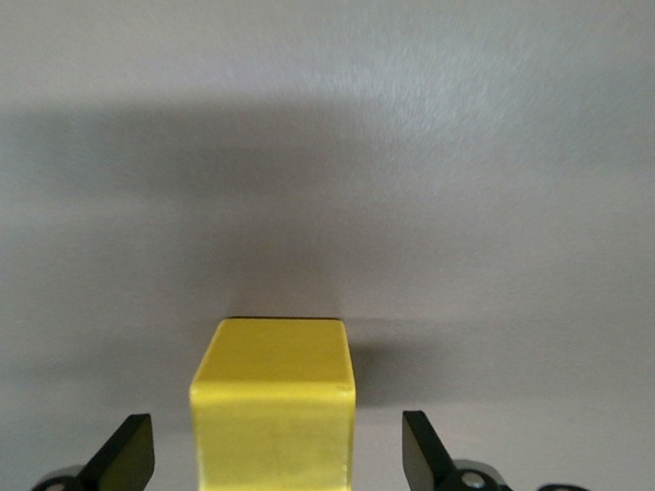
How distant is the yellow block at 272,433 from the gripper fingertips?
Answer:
That's about 36 mm.
